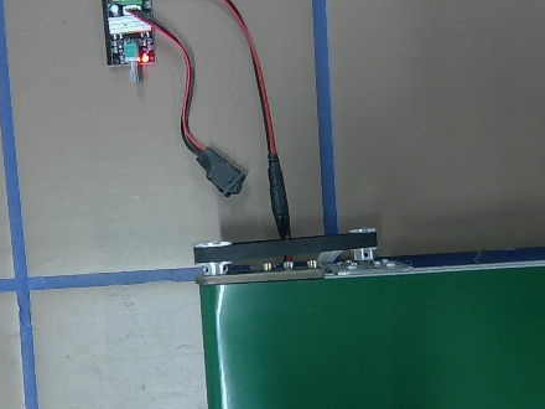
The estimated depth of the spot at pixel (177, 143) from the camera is 0.428 meters.
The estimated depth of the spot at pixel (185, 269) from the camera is 0.428 meters.
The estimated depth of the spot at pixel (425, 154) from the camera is 0.432 meters.
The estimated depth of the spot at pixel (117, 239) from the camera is 0.427 meters.
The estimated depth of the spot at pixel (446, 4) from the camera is 0.433 meters.
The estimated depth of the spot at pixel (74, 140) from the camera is 0.427 meters.
